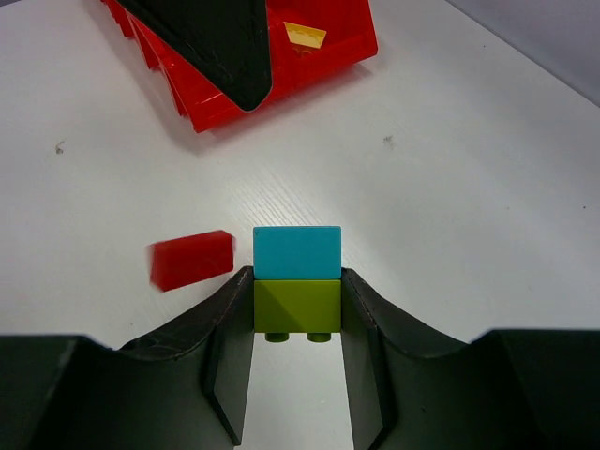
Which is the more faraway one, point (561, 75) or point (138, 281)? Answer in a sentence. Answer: I'd go with point (561, 75).
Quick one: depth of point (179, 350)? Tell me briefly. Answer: 68 mm from the camera.
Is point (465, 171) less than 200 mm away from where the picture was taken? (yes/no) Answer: No
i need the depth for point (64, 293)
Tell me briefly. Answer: 316 mm from the camera.
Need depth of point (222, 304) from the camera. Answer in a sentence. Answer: It's 103 mm away.
